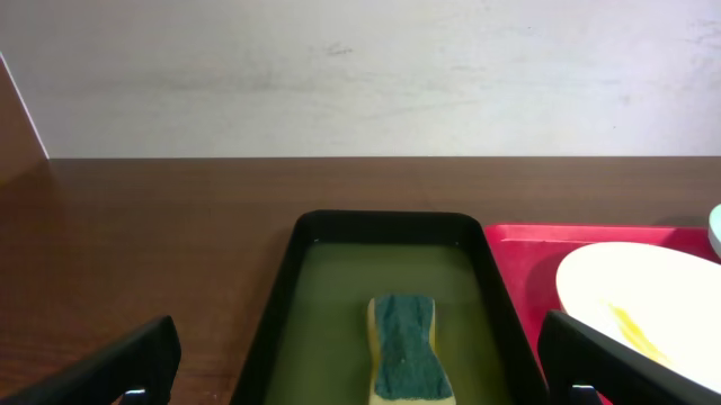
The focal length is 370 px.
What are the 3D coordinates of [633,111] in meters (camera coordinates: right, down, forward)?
(0.439, -0.148, 0.585)

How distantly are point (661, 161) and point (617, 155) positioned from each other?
64 millimetres

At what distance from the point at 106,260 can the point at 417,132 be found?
0.461m

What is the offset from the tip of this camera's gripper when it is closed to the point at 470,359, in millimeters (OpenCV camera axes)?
(83, 84, 180)

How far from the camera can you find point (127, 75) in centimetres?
56.4

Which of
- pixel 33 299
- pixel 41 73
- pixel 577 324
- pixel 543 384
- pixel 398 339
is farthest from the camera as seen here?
pixel 41 73

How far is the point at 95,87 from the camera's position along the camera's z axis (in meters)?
0.572

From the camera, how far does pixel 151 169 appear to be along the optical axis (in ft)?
1.919

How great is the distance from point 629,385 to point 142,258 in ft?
1.402

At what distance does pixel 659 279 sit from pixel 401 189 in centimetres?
30.1

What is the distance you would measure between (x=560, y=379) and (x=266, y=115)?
0.577m

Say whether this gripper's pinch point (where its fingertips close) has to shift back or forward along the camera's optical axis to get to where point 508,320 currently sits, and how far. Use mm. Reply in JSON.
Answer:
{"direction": "forward", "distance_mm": 185}

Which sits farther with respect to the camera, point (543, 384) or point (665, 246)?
point (665, 246)

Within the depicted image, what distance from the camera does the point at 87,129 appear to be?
1.997 feet

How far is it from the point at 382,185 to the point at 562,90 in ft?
1.063

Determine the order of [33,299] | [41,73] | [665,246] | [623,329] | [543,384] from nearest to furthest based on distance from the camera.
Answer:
[543,384] → [623,329] → [33,299] → [665,246] → [41,73]

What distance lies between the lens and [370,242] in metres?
0.401

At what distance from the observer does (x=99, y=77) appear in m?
0.565

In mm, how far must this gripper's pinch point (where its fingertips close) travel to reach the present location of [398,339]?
180

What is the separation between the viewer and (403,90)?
1.875 feet

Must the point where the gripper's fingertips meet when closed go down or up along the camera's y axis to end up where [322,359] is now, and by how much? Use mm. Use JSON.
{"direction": "down", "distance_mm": 85}

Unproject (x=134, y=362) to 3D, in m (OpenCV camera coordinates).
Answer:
(-0.048, 0.034, 0.077)

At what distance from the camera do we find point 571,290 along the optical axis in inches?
12.75

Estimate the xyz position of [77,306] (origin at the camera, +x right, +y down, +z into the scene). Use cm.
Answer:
(-25.7, 9.3, 32.6)

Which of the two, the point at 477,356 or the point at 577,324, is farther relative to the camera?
the point at 477,356

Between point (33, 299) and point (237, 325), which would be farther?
point (33, 299)

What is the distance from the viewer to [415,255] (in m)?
0.382
